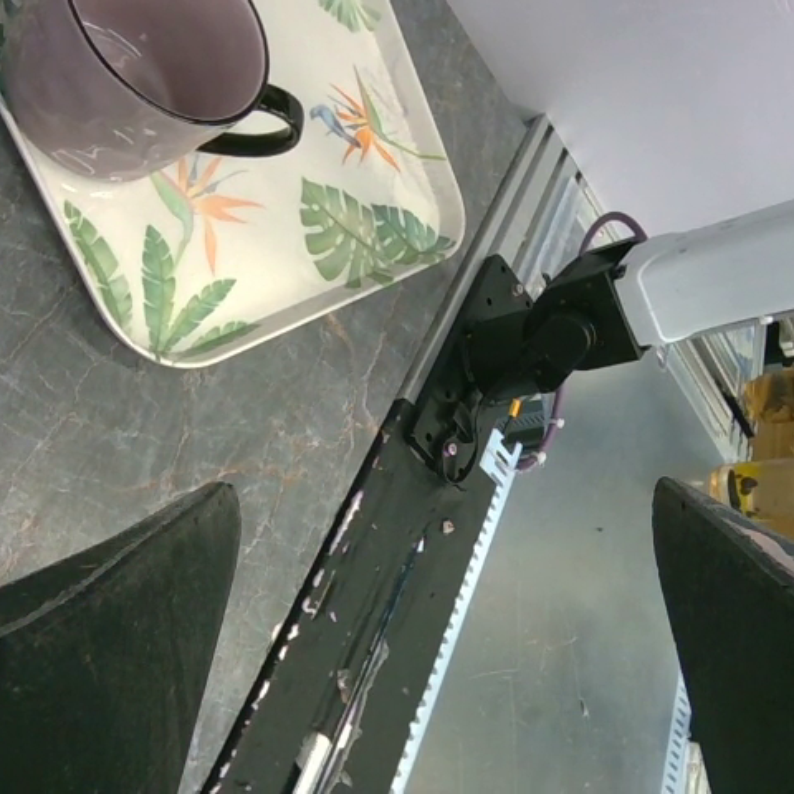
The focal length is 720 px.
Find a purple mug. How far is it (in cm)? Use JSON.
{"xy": [189, 86], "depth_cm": 34.7}
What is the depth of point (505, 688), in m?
0.523
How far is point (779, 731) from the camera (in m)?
0.090
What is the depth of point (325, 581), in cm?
41.7
